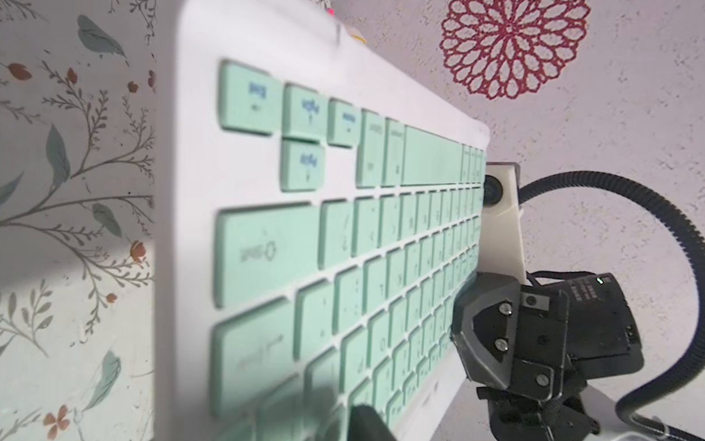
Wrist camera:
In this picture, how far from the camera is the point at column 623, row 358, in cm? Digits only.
27.3
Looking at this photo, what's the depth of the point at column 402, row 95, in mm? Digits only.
121
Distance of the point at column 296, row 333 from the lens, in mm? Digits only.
78
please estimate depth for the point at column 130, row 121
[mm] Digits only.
198
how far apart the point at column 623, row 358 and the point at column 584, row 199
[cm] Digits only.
46.8
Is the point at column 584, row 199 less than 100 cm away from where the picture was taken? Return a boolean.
true
